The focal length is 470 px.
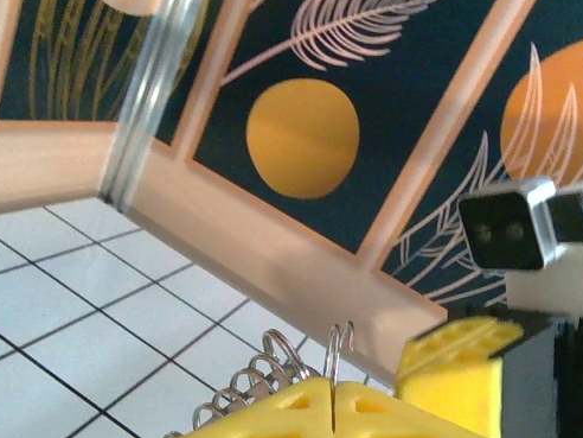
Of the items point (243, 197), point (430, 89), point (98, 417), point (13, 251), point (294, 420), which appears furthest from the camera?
point (243, 197)

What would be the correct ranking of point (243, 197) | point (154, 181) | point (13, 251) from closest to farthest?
point (13, 251)
point (243, 197)
point (154, 181)

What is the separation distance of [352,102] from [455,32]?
0.162 m

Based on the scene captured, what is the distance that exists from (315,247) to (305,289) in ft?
0.235

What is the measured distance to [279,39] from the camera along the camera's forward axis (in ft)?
2.265

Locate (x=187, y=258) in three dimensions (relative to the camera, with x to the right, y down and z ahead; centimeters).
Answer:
(-15.4, 5.9, 71.3)

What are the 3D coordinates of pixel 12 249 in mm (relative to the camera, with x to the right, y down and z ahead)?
(-321, 36, 558)

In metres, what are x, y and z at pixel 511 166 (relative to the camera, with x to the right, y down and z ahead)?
(0.293, -0.070, 0.608)

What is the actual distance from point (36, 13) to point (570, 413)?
628 millimetres

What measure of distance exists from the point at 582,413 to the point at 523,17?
53.8 cm

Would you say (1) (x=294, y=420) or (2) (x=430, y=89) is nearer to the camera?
(1) (x=294, y=420)

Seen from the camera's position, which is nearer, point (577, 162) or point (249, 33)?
point (577, 162)

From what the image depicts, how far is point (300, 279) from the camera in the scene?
747 mm

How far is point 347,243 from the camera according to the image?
709 millimetres

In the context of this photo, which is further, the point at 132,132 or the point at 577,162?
the point at 132,132

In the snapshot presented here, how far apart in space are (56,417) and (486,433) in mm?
361

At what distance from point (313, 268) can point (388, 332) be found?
0.498 ft

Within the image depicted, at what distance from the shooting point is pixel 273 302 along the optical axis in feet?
2.476

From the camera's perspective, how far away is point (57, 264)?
0.570 meters

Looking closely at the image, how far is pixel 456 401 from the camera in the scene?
167 mm

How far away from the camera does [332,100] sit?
67.8 cm

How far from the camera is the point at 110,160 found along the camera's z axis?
793 millimetres

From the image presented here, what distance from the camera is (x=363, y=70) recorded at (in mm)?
656
